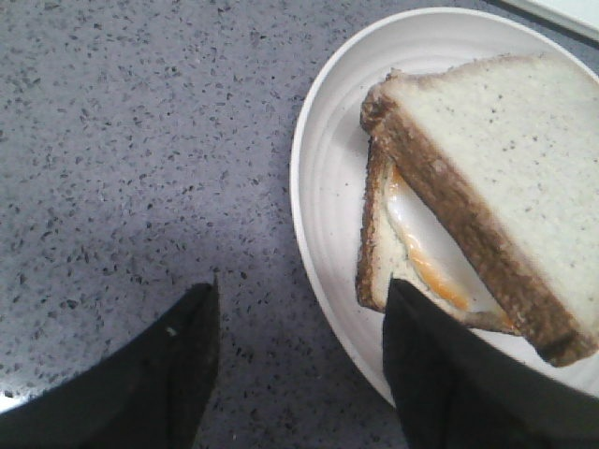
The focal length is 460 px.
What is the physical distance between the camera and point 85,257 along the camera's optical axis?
167mm

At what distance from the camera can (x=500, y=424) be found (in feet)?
0.21

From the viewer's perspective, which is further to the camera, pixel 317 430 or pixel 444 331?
pixel 317 430

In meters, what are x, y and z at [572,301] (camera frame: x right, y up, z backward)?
(0.085, -0.031, -0.144)

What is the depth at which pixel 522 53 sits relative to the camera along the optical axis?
23.9 cm

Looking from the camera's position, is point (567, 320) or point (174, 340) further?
point (567, 320)

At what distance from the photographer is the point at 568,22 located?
10.98 inches

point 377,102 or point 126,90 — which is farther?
point 126,90

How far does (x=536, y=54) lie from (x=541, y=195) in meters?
0.11

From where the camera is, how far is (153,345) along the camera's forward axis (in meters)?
0.08

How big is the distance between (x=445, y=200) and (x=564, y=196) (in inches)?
1.90

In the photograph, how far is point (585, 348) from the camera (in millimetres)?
138

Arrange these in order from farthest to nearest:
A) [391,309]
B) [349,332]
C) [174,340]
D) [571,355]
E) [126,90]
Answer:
[126,90], [349,332], [571,355], [391,309], [174,340]

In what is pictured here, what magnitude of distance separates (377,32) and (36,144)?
0.15 m

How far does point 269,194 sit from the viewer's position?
19.5 cm

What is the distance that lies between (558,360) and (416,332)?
0.256ft

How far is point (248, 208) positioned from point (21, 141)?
0.289 ft

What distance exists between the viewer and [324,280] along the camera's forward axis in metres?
0.17

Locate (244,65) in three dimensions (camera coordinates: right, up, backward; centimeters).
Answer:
(-2.5, 6.3, -21.0)

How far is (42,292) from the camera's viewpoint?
6.29 inches

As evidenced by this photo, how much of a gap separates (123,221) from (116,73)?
0.208 ft

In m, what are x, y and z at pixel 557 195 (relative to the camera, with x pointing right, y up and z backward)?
(0.095, 0.003, -0.170)

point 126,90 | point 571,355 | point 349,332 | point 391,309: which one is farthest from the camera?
point 126,90
